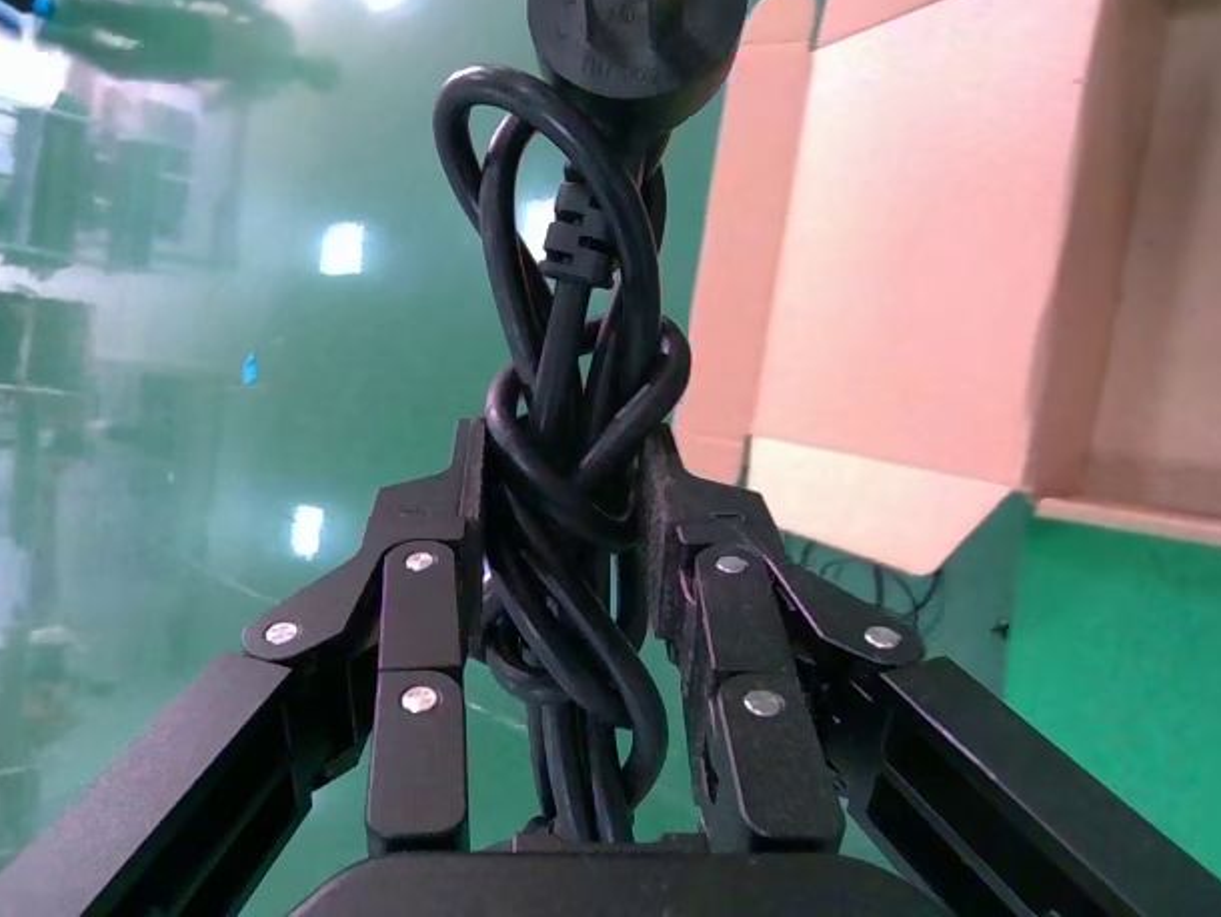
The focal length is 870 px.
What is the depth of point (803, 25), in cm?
47.9
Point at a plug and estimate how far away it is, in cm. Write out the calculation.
Location: (639, 17)
Edge pixels: (535, 47), (735, 47)
Apparent size = 735 - 535 = 200 px
Actual size ≈ 3.1 cm
Depth = focal length * actual size / apparent size = 870 * 3.1 / 200 = 13.5 cm
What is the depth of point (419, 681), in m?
0.098
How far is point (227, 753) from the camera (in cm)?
9.1
